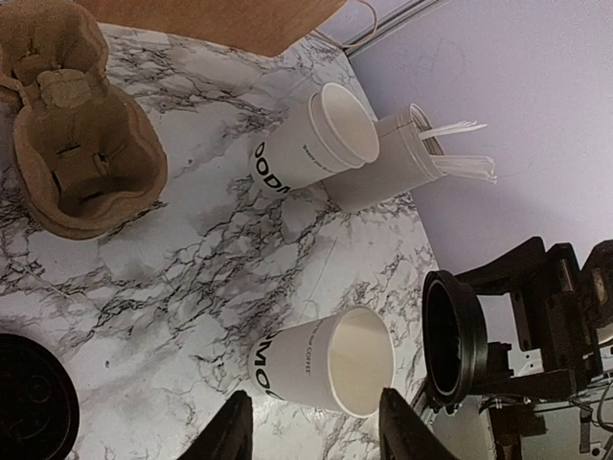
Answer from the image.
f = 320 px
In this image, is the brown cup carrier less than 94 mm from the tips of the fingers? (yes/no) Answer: no
